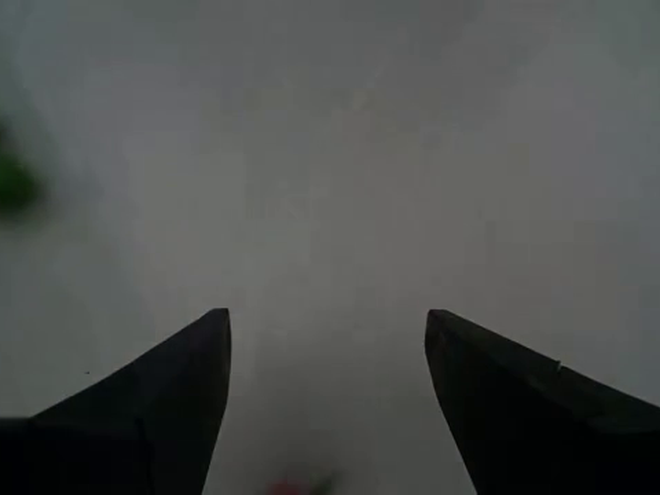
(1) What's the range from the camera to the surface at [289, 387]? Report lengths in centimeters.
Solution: 14.7
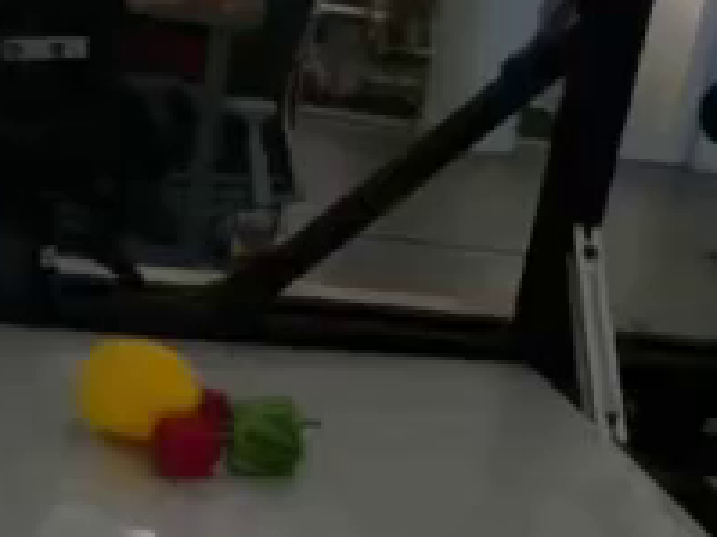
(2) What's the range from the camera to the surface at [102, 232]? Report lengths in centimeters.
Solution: 75.0
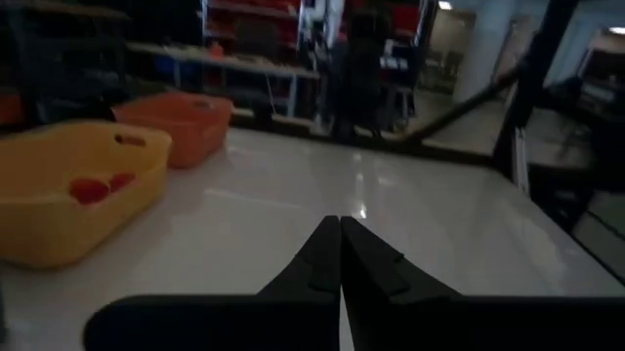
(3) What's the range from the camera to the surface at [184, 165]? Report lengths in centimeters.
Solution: 51.8
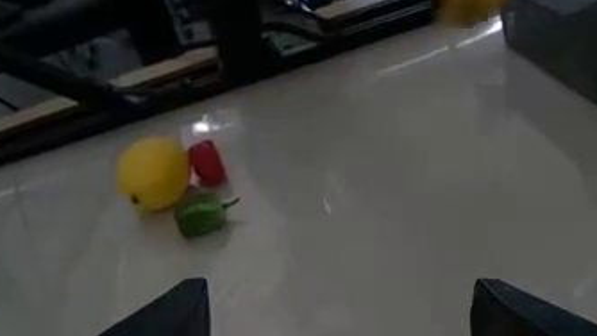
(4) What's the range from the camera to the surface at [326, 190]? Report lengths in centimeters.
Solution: 40.7
